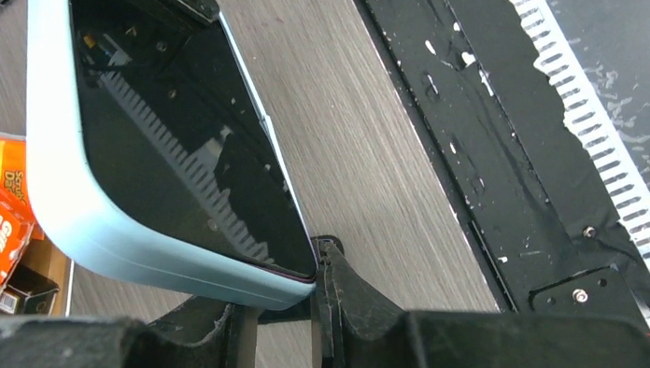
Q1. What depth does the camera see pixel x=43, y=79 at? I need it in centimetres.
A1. 6.5 centimetres

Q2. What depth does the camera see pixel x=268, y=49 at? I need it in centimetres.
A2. 39.6 centimetres

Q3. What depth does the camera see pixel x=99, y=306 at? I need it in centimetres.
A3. 42.1 centimetres

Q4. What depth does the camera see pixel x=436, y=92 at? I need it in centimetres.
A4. 36.8 centimetres

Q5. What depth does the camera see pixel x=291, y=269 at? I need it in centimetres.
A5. 9.0 centimetres

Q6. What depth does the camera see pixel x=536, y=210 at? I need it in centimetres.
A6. 35.0 centimetres

